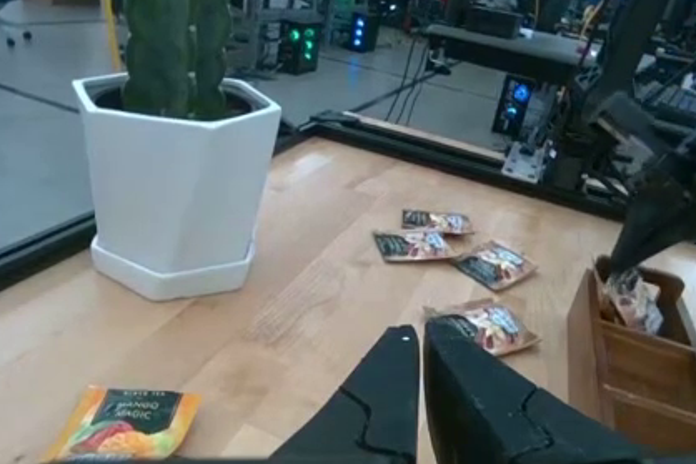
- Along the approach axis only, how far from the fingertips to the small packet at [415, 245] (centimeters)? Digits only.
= 41.1
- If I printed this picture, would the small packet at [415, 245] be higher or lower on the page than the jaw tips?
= higher
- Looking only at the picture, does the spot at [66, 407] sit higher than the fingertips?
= no
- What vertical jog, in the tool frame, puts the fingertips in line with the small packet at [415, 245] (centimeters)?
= down: 13.1
